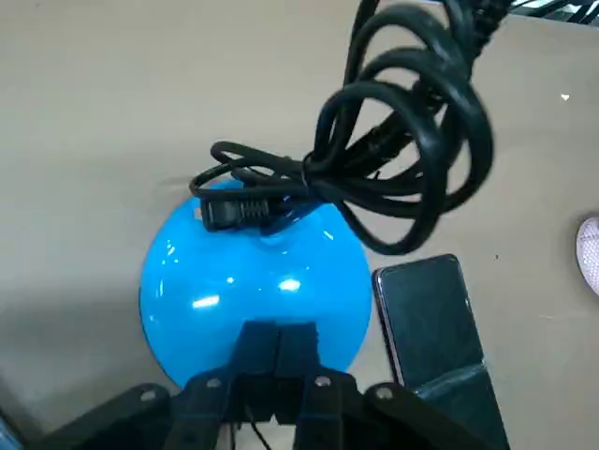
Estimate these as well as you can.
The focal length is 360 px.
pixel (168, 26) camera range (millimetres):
234
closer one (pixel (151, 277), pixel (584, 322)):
pixel (151, 277)
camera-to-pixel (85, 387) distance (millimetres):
179
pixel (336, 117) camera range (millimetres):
96
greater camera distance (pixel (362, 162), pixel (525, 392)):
pixel (525, 392)
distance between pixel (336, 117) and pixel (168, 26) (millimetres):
197
